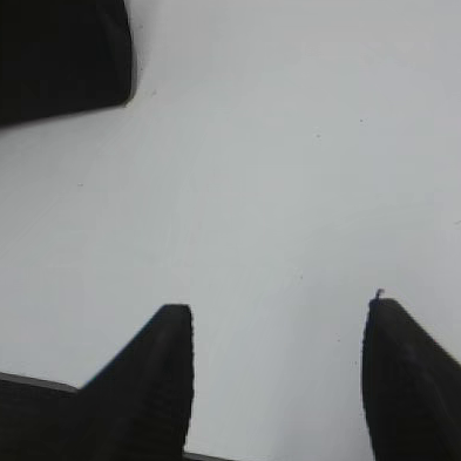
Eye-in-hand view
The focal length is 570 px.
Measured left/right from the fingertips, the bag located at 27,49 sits 16.6 centimetres left.
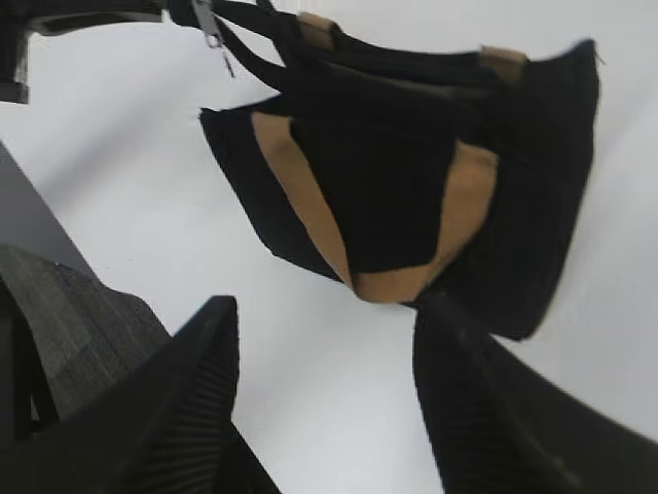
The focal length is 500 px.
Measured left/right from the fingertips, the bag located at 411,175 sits 5.6 centimetres right.
